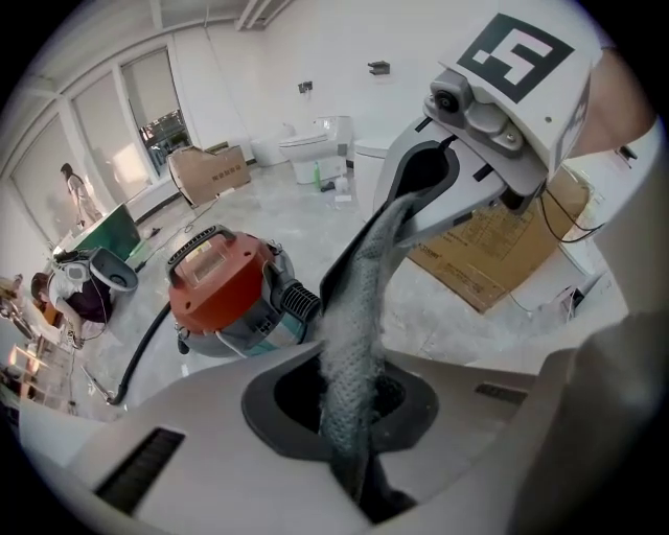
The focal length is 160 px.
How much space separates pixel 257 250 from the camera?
0.250 metres

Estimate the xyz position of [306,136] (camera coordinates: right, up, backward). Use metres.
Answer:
(-0.236, 1.168, -1.183)

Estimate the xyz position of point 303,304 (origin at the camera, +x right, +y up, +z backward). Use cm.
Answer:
(-4.3, -5.8, -22.6)

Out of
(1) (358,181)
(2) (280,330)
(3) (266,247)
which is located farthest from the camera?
(1) (358,181)

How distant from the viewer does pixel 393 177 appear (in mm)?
118

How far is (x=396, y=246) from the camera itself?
11.8 centimetres

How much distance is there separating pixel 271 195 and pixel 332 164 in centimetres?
71.3

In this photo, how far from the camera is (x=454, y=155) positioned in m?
0.077

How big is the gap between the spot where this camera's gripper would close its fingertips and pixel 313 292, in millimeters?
598

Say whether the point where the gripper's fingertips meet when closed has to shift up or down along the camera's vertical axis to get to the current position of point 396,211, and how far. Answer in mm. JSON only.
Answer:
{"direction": "up", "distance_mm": 92}

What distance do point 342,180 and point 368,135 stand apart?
65.4cm

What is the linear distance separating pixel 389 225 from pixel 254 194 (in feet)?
5.625

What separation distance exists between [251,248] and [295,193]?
4.241 feet

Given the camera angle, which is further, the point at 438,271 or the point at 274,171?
the point at 274,171

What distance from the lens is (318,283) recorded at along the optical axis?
72.3 cm

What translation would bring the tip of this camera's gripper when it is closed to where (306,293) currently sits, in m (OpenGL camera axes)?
(-0.048, 0.010, -0.128)

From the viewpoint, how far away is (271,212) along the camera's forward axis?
1.164 m

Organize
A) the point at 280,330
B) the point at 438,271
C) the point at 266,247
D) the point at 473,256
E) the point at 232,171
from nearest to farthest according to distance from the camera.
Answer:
the point at 280,330
the point at 266,247
the point at 473,256
the point at 438,271
the point at 232,171

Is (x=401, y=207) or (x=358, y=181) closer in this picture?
(x=401, y=207)

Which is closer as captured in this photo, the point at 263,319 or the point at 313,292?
the point at 263,319

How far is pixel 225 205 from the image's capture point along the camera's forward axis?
1363mm

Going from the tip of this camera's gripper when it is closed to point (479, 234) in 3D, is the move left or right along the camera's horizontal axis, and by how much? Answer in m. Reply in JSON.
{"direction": "right", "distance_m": 0.496}

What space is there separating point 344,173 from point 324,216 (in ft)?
2.970

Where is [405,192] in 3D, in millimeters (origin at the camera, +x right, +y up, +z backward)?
(61, 62, -120)

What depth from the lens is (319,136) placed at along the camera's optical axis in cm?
118.4

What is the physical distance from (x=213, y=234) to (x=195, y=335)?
18.2 centimetres

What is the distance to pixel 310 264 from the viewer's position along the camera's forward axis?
0.797 meters
